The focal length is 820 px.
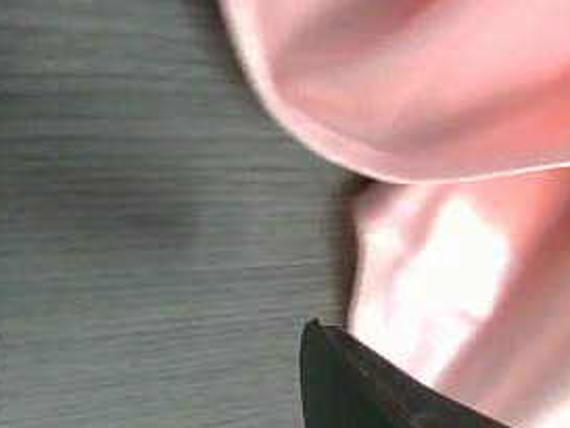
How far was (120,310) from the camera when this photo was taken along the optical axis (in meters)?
0.163

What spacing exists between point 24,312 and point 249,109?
0.058 meters

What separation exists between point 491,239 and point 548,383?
0.134ft

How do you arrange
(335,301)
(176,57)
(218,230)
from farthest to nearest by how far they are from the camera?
(335,301) > (218,230) > (176,57)

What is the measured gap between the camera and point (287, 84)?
155 millimetres

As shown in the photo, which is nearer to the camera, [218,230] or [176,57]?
[176,57]

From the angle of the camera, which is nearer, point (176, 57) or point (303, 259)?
point (176, 57)

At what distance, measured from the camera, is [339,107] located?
16.0 centimetres

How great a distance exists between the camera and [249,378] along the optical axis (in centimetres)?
19.4

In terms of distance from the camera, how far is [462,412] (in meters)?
0.101

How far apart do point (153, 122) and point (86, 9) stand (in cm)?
2.5

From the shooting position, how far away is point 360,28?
0.161 m

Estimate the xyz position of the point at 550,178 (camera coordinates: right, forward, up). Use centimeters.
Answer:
(6.2, 20.5, 0.8)

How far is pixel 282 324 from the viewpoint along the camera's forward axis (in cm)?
19.3

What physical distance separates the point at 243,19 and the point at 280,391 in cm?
9.7

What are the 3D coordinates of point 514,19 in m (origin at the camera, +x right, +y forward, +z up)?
(0.044, 0.170, 0.038)

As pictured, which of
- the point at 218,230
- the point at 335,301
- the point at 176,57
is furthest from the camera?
the point at 335,301

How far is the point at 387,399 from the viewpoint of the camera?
104 millimetres

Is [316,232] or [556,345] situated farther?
[556,345]

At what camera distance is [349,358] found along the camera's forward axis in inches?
4.79

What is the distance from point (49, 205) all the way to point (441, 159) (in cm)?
7.9

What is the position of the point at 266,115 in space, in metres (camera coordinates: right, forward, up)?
(-0.004, 0.163, 0.019)

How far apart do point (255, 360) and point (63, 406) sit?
48 millimetres
